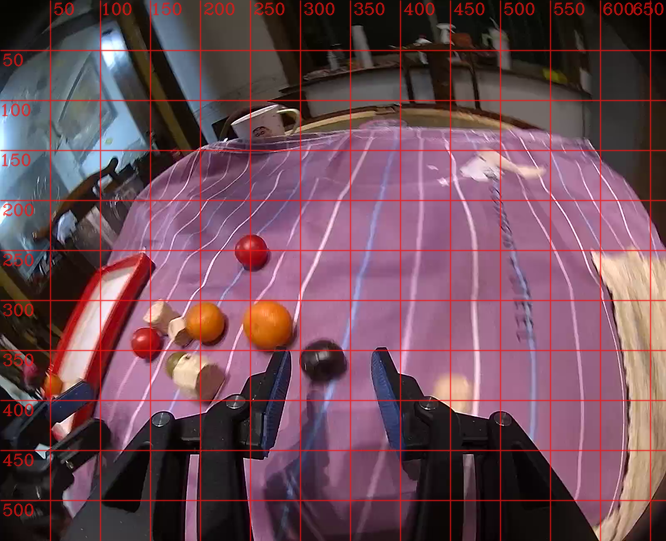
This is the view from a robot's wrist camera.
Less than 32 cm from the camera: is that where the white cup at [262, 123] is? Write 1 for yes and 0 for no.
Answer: 0
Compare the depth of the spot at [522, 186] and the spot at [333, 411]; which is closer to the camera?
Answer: The spot at [333, 411] is closer.
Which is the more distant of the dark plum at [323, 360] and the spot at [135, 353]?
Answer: The spot at [135, 353] is the farther one.
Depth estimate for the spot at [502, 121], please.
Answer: 44.7 cm or so.
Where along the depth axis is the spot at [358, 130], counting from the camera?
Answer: The depth is 41.0 cm.
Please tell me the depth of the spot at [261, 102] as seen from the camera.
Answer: 135.4 cm, roughly.
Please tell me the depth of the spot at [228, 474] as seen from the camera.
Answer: Close to 4.7 cm.
